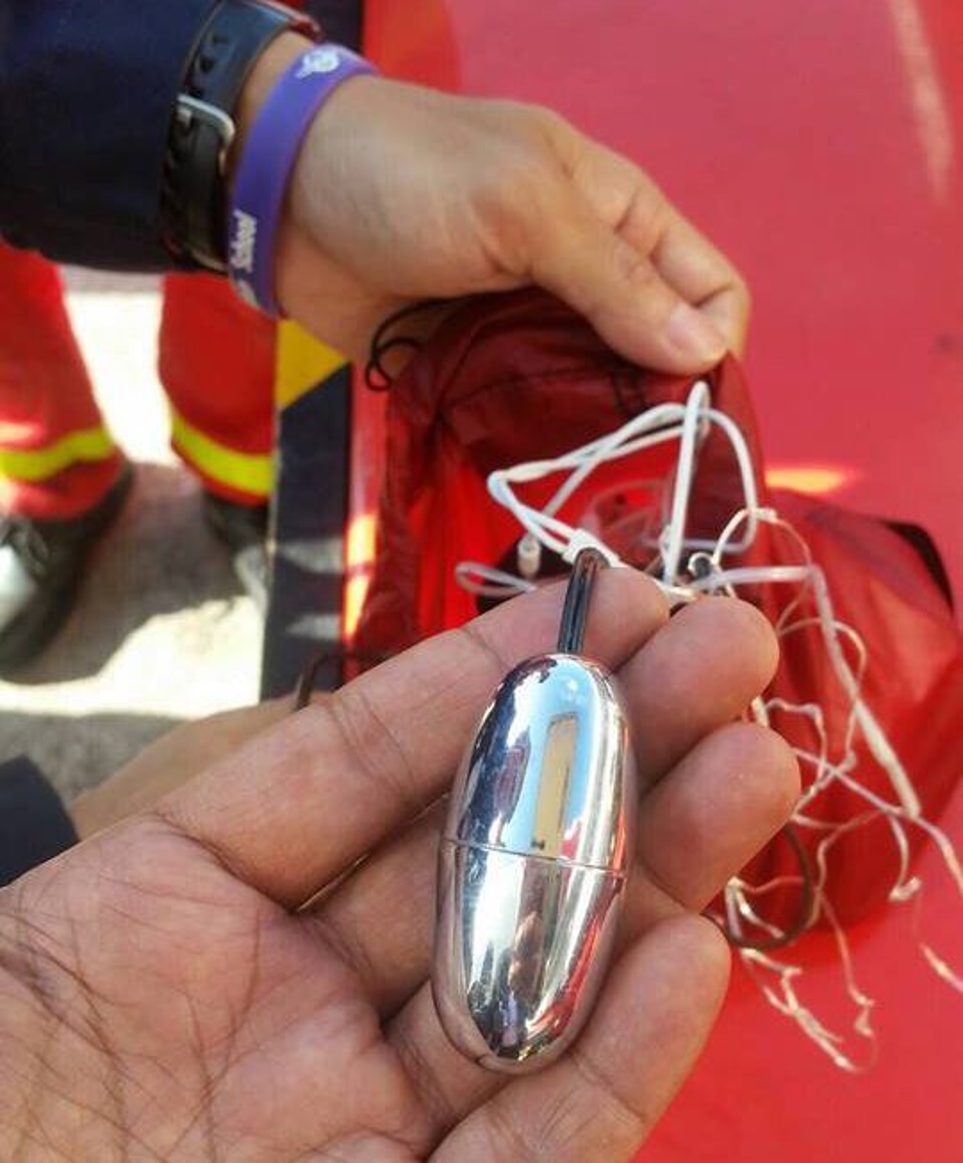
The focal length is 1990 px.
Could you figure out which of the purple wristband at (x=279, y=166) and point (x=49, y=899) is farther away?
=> The purple wristband at (x=279, y=166)
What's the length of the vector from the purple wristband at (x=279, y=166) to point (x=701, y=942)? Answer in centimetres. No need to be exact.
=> Roughly 22 centimetres
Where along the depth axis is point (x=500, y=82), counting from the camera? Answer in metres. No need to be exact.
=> Roughly 0.58 metres
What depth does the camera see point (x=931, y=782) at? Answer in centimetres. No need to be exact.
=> Roughly 45 centimetres
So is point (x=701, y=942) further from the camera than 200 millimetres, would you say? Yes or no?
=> Yes
